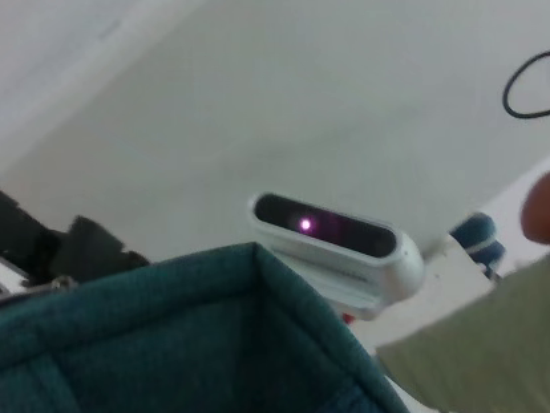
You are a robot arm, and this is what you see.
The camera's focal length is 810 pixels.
[request] Depth estimate for point (411,210), please. (in metres) Roughly is fine. Answer in JSON.
[reply] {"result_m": 1.6}
[request] The green shirt — depth? (in metres) Roughly is fine. Answer in JSON.
[reply] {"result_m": 1.0}
